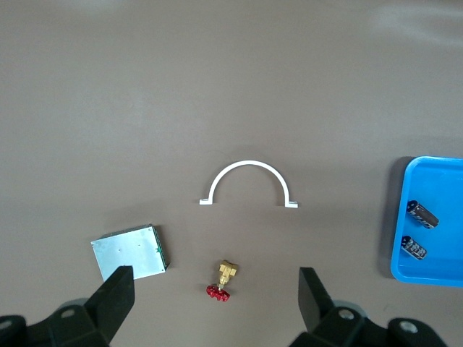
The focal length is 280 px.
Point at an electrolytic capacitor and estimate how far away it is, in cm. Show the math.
Pixel: (418, 212)
Edge pixels: (408, 203), (435, 226)
Span in pixels = sqrt((435 - 408)^2 + (226 - 203)^2) = 35 px
True span: about 6.7 cm
Depth = focal length * true span / span in pixels = 280 * 6.7 / 35 = 53.6 cm
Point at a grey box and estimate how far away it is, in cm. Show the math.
Pixel: (135, 247)
Edge pixels: (98, 262), (160, 247)
Span in pixels = sqrt((160 - 98)^2 + (262 - 247)^2) = 64 px
True span: about 13.2 cm
Depth = focal length * true span / span in pixels = 280 * 13.2 / 64 = 57.8 cm
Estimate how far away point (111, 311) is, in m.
0.125
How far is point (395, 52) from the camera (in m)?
0.556
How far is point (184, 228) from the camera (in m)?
0.592
